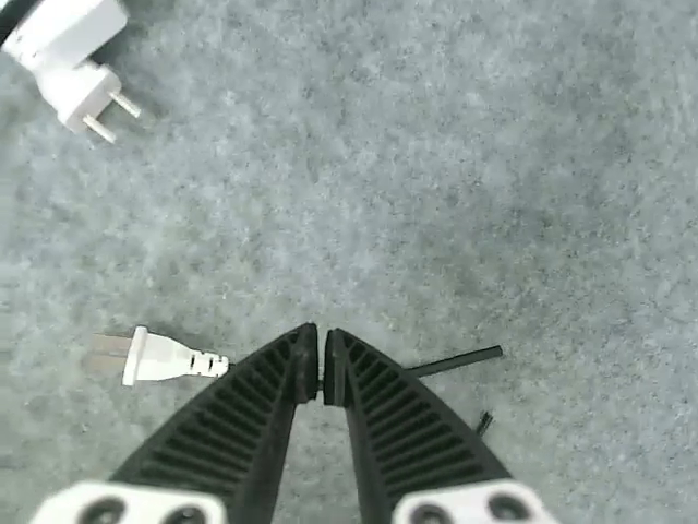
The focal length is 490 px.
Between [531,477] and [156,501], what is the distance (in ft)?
0.79

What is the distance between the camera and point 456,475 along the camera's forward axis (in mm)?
84

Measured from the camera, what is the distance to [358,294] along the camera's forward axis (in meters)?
0.22

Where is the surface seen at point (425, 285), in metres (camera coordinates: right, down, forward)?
(0.030, 0.011, 0.227)

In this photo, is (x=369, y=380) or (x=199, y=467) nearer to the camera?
(x=199, y=467)

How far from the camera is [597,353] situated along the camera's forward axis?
0.25m

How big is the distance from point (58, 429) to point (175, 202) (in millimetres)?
110

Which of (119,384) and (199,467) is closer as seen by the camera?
(199,467)

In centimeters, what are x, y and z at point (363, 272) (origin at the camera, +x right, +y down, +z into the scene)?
(0.1, 0.4, 21.9)

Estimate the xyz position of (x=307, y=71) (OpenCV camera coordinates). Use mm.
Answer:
(-21, -76, 196)

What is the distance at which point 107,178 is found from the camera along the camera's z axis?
0.19 m

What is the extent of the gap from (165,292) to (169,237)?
2.3 centimetres

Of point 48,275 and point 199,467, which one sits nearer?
point 199,467

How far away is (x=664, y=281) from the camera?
0.25m

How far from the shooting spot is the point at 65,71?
0.17 m

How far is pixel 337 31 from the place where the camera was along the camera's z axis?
19.5 centimetres

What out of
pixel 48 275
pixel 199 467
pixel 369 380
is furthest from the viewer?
pixel 48 275

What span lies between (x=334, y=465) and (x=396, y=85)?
0.579ft

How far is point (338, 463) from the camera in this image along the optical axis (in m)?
0.24

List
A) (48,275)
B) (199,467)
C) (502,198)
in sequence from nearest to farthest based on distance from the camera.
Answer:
(199,467)
(48,275)
(502,198)

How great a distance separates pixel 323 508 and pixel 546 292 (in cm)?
15.2

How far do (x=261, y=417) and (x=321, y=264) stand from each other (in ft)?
0.40

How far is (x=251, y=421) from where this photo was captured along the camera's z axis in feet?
0.31
